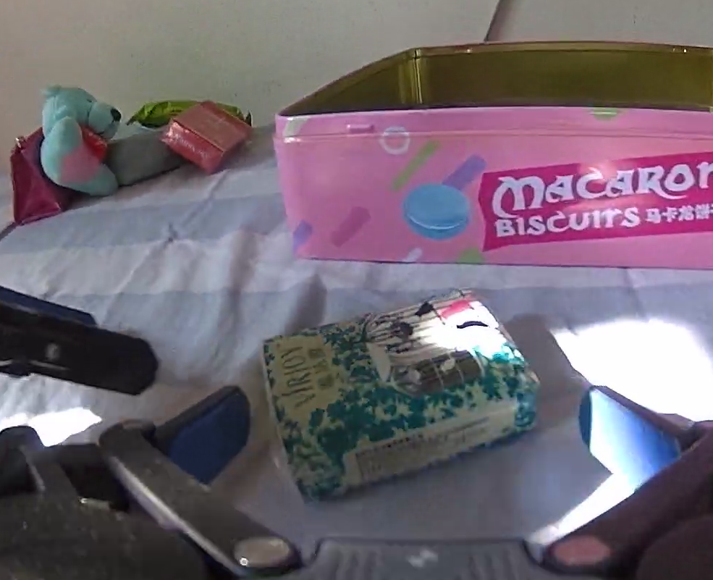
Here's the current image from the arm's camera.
Query: Going by depth from the camera, is the point at (x=389, y=510) the nearer one relative to the point at (x=606, y=350)?
Result: yes
Query: Report the depth value at the point at (x=402, y=406).
Result: Maybe 5.7 inches.
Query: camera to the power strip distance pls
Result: I'd need a view that shows the power strip, and this one doesn't.
Query: Check whether the camera can see a red box.
Result: yes
Query: If I'm looking through this camera, how far away is the green-and-white tissue pack at (x=402, y=391)?
Result: Close to 5.8 inches.
Query: How far back from the lens is the teal plush bear?
Result: 14.6 inches.
